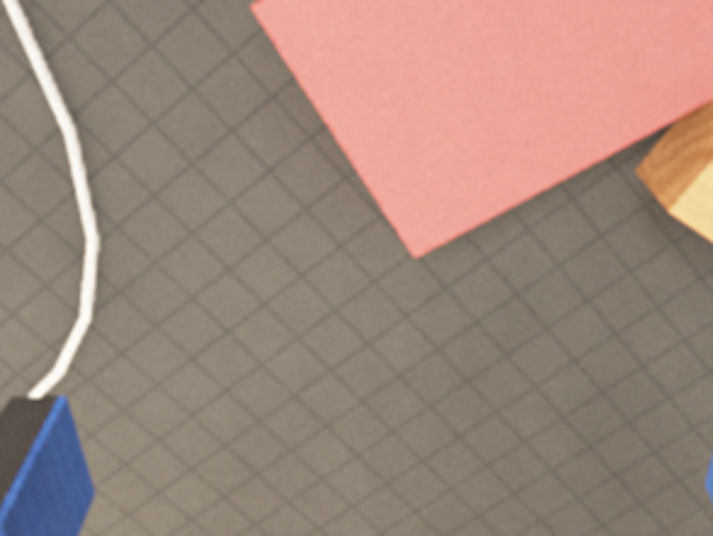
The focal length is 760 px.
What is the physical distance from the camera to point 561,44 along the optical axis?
206mm

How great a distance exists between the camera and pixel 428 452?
30.3cm

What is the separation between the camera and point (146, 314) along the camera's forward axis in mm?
280

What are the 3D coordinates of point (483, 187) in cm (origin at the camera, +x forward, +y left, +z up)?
(22.7, -3.9, 2.5)

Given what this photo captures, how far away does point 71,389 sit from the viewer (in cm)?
29.7

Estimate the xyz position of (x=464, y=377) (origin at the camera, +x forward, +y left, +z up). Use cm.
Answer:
(28.6, -4.1, -4.0)

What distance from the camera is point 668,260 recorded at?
26.0 cm

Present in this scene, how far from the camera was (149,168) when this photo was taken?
0.834 feet

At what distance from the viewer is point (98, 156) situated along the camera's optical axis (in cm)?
25.3

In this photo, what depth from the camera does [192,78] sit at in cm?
23.9

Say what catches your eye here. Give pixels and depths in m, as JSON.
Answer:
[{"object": "box", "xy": [510, 23], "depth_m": 0.204}]
